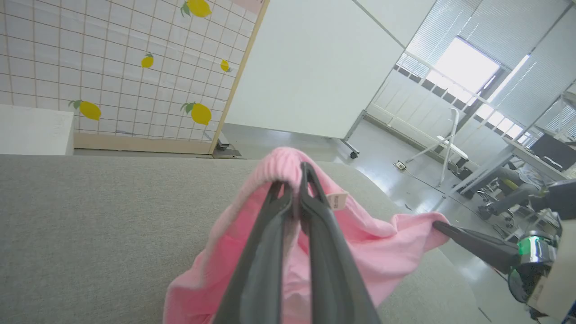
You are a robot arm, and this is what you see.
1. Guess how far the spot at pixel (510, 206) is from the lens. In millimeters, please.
about 2187 millimeters
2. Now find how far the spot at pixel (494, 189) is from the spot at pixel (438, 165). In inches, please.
about 27 inches
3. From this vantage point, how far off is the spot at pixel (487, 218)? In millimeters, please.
about 2191 millimeters
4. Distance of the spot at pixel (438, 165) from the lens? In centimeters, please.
about 304 centimeters
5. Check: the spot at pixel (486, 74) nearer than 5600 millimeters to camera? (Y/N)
Y
